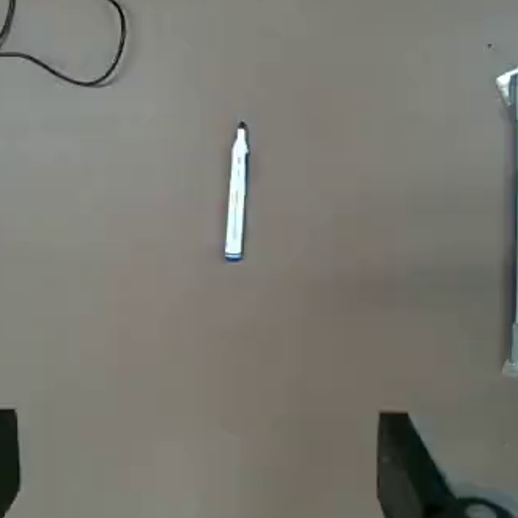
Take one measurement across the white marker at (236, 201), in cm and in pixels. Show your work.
Real span ~ 13.5 cm
Edges: (233, 260), (240, 124)
Span in the image = sqrt((240 - 233)**2 + (260 - 124)**2) = 136 px
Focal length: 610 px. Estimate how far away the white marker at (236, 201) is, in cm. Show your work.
Distance = focal length * real span / span in the image = 610 * 13.5 / 136 = 60.6 cm
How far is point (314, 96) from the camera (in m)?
0.597
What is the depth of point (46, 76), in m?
0.606
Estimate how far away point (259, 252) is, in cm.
61.7
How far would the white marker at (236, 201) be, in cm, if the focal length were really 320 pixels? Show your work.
Distance = focal length * real span / span in the image = 320 * 13.5 / 136 = 31.8 cm
